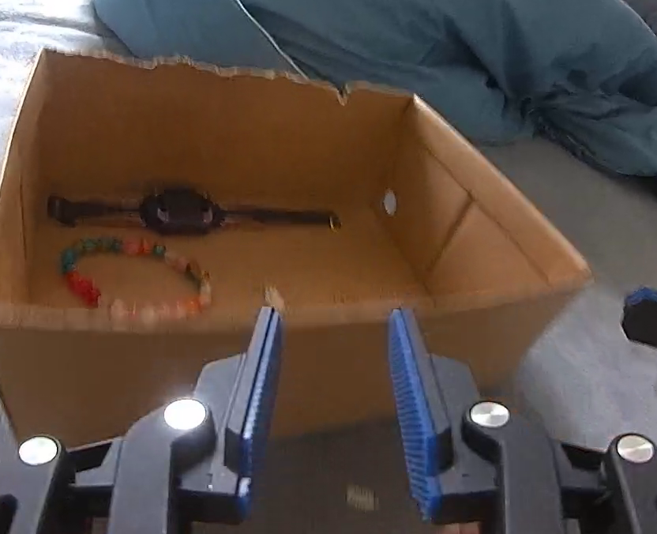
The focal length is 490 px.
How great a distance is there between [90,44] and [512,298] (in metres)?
0.552

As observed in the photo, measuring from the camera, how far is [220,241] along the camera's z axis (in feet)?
1.125

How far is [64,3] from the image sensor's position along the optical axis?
1.763ft

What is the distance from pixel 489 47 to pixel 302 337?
53.7 cm

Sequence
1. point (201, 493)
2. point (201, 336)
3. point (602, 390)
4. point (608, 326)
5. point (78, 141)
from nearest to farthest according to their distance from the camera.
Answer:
point (201, 493) < point (201, 336) < point (78, 141) < point (602, 390) < point (608, 326)

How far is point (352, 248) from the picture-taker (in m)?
0.392

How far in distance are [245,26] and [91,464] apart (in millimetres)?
489

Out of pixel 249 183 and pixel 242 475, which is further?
pixel 249 183

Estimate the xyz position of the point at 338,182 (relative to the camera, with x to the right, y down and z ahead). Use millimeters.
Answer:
(9, -72, 414)

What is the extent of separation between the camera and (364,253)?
1.284ft

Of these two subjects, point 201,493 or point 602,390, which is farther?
point 602,390

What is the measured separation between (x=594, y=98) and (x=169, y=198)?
746mm

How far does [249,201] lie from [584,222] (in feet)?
1.474

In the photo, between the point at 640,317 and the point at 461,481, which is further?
the point at 640,317

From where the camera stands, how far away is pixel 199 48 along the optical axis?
0.480m

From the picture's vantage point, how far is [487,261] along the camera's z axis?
32.3cm

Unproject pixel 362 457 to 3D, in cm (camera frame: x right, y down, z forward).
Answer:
(1.8, 10.5, 25.3)

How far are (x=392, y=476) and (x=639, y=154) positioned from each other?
0.752 meters

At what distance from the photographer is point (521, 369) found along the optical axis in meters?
0.342

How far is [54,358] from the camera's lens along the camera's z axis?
133mm

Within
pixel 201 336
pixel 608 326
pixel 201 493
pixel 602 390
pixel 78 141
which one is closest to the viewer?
pixel 201 493

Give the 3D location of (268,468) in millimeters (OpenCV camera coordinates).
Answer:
(-30, 103, 232)

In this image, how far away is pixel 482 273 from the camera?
329 millimetres
